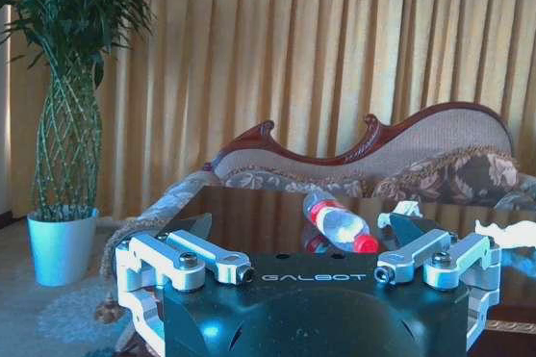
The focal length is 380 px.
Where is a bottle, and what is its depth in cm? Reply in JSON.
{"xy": [338, 224], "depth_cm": 59.9}
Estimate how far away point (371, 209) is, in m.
0.83
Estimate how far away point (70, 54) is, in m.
1.89
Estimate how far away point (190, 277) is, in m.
0.17
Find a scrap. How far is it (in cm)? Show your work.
Location: (522, 235)
Edges: (519, 247), (521, 220)
Span in the image = √((521 - 519)² + (247 - 220)²) = 27 px
Real span ≈ 4.8 cm
Distance = focal length · real span / span in the image = 380 · 4.8 / 27 = 67.6 cm
